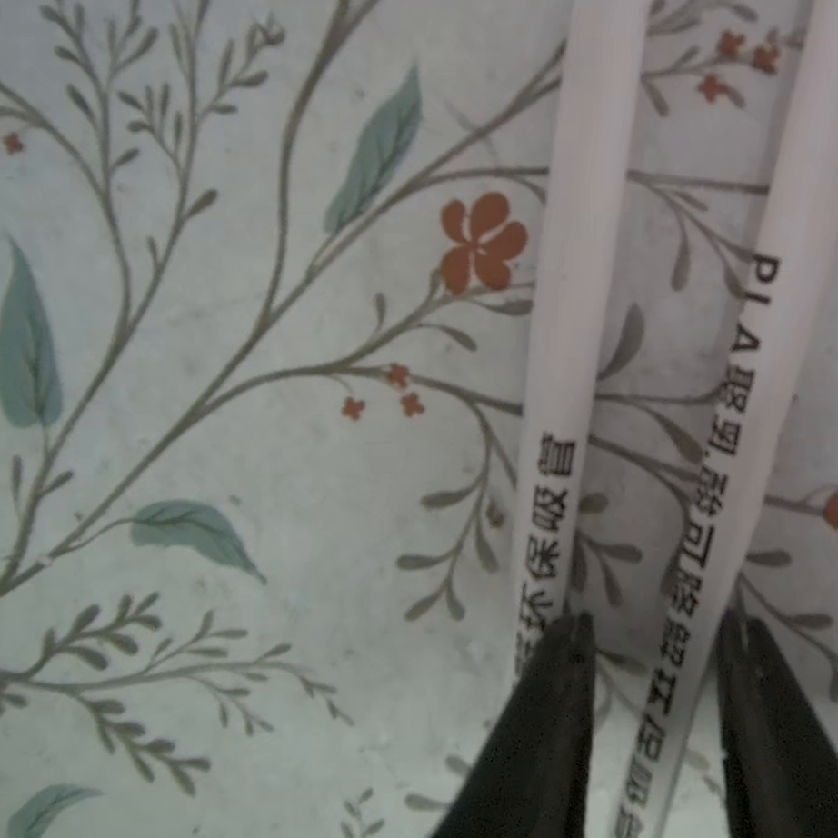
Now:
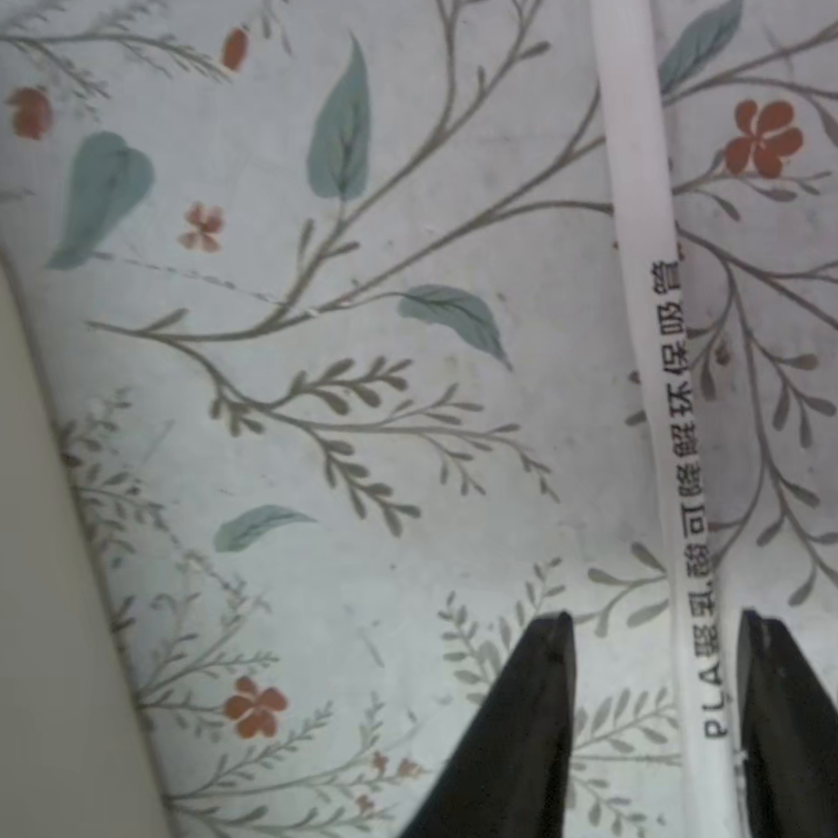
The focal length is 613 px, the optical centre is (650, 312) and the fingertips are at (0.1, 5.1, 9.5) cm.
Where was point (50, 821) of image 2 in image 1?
out of view
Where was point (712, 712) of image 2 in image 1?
out of view
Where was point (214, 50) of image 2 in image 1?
out of view
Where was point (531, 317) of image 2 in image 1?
[272, 517]
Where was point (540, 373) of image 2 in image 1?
[297, 579]
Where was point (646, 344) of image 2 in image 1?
[405, 521]
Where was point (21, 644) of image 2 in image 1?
out of view
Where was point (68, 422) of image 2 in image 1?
out of view
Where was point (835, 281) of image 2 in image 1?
[605, 397]
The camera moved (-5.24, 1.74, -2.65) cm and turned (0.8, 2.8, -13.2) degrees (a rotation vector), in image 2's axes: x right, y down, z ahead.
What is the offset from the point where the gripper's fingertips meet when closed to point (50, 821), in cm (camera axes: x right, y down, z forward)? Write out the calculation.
In image 1: out of view, so can't triangulate
Estimated depth ≈ 12.2 cm
Right of the camera ≈ -12.0 cm
Down from the camera ≈ 9.5 cm
Offset = (right, down, depth) - fingertips = (-12.0, 9.5, 12.2) - (0.1, 5.1, 9.5) = (-12.1, 4.4, 2.7) cm
Is that point where the fingertips would close? no
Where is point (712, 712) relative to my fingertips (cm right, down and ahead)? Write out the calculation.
In image 1: out of view, so can't triangulate
Estimated depth ≈ 12.8 cm
Right of the camera ≈ 1.3 cm
Down from the camera ≈ 7.8 cm
Offset = (right, down, depth) - fingertips = (1.3, 7.8, 12.8) - (0.1, 5.1, 9.5) = (1.2, 2.7, 3.3) cm
Is that point where the fingertips would close? no
